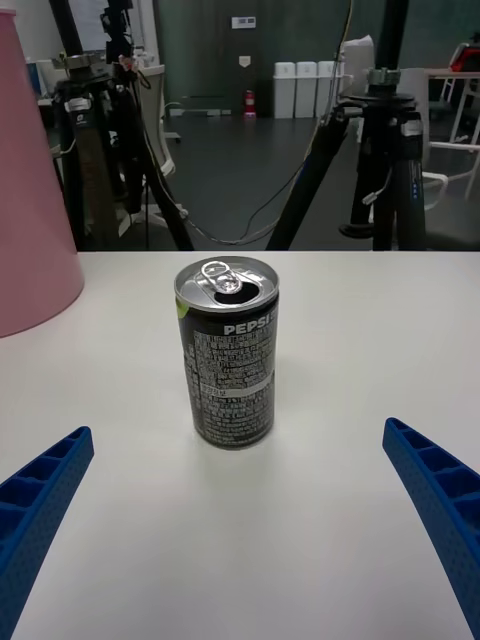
1. Would you say the point at (x=275, y=388) or the aluminum can @ (x=228, y=365) is farther from the camera?
The point at (x=275, y=388).
2. Need depth of the pink bin @ (x=28, y=201) from the camera. [centimetres]
29.8 centimeters.
3. Give me the range from the camera to the point at (x=141, y=305). [centimetres]
36.5 centimeters.
4. Distance from camera: which is greater, the point at (x=226, y=335) or the point at (x=102, y=383)?
The point at (x=102, y=383).
